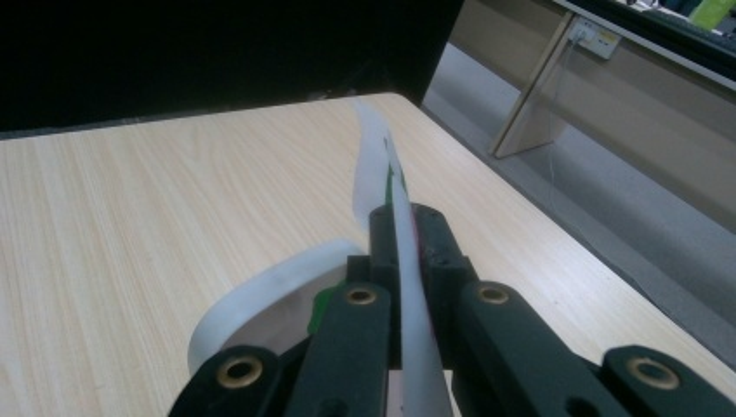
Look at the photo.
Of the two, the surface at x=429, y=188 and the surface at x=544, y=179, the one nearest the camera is the surface at x=429, y=188.
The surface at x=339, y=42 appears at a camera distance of 1.004 m.
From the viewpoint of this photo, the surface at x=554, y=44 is 1.404 m away.
